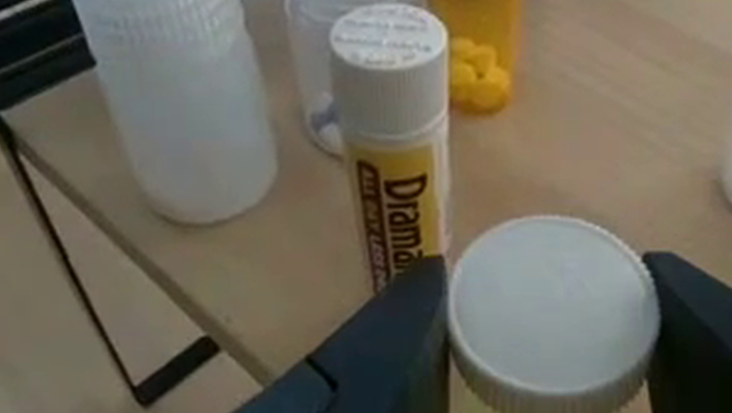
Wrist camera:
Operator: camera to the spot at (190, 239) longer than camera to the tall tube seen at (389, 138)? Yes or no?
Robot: Yes.
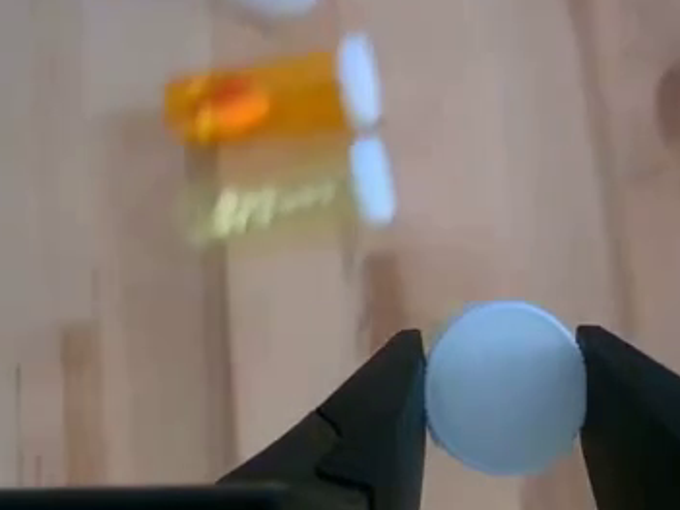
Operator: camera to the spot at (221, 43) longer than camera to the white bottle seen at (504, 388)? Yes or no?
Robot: Yes.
